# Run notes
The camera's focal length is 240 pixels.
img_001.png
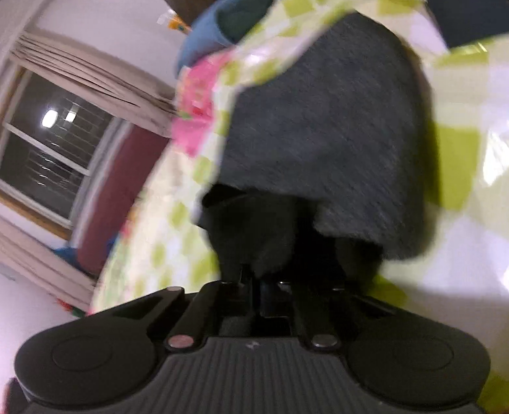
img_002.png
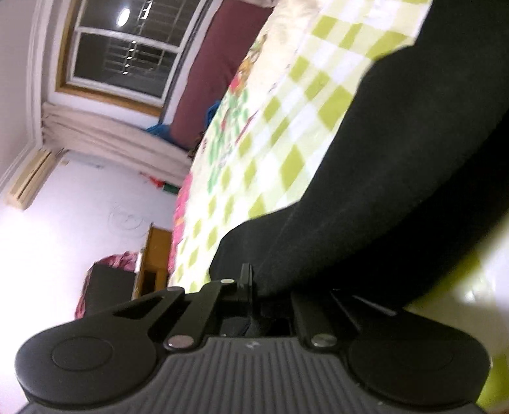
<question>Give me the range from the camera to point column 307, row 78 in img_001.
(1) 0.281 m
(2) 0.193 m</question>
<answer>(2)</answer>
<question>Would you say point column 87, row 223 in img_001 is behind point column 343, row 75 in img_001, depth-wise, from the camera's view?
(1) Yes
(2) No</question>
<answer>(1)</answer>
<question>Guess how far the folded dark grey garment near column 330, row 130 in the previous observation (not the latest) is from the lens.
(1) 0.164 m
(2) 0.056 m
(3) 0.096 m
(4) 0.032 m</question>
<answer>(1)</answer>
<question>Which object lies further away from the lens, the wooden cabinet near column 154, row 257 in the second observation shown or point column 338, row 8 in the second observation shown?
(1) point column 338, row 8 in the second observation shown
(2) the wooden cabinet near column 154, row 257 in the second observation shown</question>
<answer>(2)</answer>
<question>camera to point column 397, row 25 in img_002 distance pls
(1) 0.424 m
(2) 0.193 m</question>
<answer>(2)</answer>
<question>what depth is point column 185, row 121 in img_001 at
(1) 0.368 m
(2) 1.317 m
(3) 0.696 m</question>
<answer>(3)</answer>
